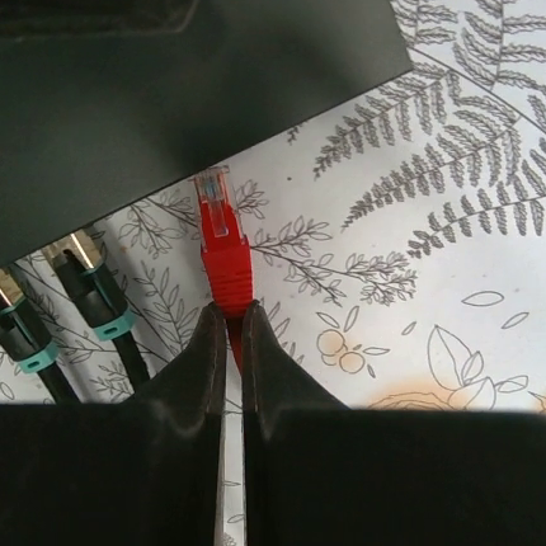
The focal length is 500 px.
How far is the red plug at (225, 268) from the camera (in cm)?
13.6
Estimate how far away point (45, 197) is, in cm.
12.2
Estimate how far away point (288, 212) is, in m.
0.15
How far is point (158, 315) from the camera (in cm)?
16.3
